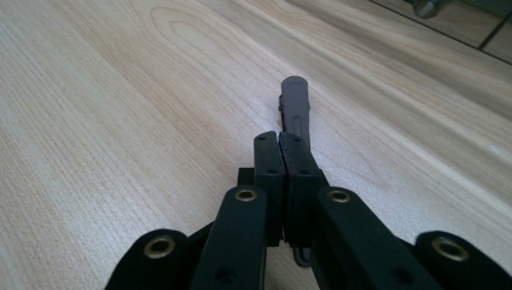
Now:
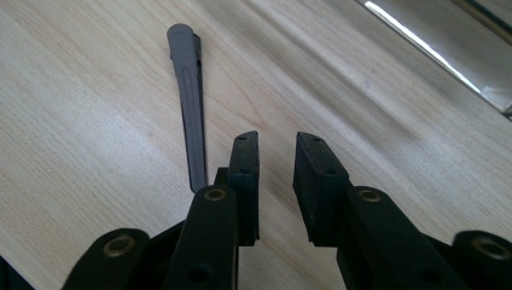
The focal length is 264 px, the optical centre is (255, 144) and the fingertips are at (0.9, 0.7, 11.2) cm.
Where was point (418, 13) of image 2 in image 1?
out of view
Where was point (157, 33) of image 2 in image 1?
[261, 91]
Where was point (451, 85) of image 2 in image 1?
out of view
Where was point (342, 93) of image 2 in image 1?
[465, 153]
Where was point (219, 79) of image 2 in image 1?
[327, 134]
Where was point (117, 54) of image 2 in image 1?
[217, 107]
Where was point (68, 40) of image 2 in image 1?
[169, 93]
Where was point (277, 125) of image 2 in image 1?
[399, 184]
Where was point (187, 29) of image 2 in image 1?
[303, 81]
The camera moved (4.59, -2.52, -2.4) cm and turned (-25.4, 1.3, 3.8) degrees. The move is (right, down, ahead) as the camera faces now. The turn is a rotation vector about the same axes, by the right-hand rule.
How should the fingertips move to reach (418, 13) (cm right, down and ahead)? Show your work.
Same point in image 1: out of view, so can't triangulate
Estimated depth ≈ 12.9 cm
Right of the camera ≈ 8.1 cm
Down from the camera ≈ -6.5 cm
Offset = (right, down, depth) - fingertips = (8.1, -6.5, 12.9) - (0.9, 0.7, 11.2) = (7.2, -7.2, 1.7) cm
Is that point where the fingertips would close? no
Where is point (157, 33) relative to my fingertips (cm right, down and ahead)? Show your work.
Same point in image 1: (261, 91)
Lens distortion: small
Corrected for the turn = (261, 91) rotated by (25.4, -1.3, -3.8) degrees = (247, -53)
Disparity in x = 247 - 157 = 90 px
Pixels from centre = 247 - 255 = -8 px
Depth = (focal length * move right - pixels from centre * move ahead) / disparity = (264 * 4.59 - (-8) * (-2.4)) / 90 = (1211.76 - 19.2) / 90 = 1192.56 / 90 = 13.3 cm
Right of the camera = (x - centre x) * depth / focal length = (157 - 255) * 13.3 / 264 = -4.9 cm
Down from the camera = (y - centre y) * depth / focal length = (33 - 144) * 13.3 / 264 = -5.6 cm
Offset = (right, down, depth) - fingertips = (-4.9, -5.6, 13.3) - (0.9, 0.7, 11.2) = (-5.8, -6.3, 2.1) cm
Is that point where the fingertips would close? no
